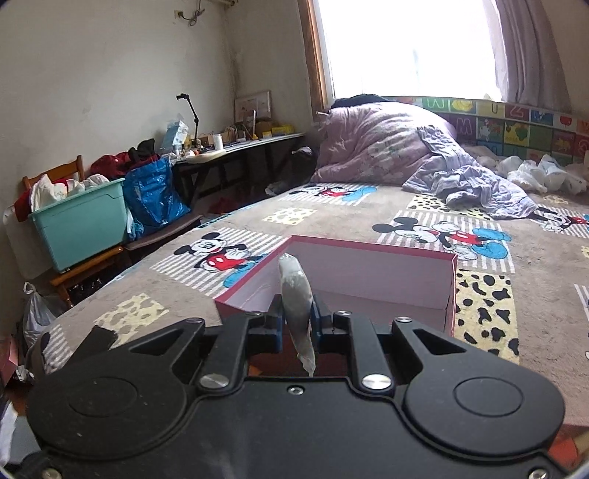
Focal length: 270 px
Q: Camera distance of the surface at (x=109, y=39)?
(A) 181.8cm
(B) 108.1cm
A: (B) 108.1cm
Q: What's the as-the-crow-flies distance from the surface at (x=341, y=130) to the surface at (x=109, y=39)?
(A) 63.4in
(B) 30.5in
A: (A) 63.4in
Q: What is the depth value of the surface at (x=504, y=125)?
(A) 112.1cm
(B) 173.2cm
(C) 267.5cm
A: (A) 112.1cm
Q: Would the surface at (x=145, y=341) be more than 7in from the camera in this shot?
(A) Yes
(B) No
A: (B) No
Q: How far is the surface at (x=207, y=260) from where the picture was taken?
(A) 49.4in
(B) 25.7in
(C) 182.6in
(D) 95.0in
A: (B) 25.7in
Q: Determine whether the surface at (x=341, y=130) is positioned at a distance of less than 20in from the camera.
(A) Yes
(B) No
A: (B) No
